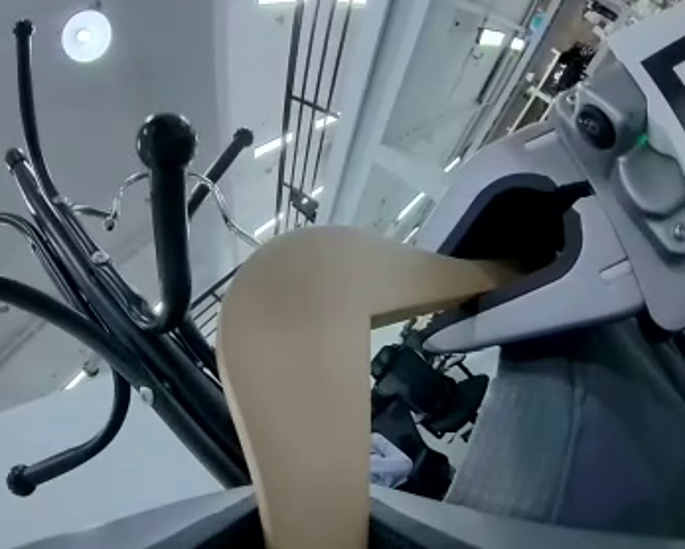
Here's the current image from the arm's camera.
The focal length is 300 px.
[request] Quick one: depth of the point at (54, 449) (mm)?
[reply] 1327 millimetres from the camera.
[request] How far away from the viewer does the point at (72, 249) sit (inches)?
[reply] Depth: 7.1 inches.
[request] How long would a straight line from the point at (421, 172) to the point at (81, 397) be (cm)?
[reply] Just about 363.5 centimetres.
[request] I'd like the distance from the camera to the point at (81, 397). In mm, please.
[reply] About 1681 millimetres.
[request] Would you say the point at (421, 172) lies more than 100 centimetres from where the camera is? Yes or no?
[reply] yes
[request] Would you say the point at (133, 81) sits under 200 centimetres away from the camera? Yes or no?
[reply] no
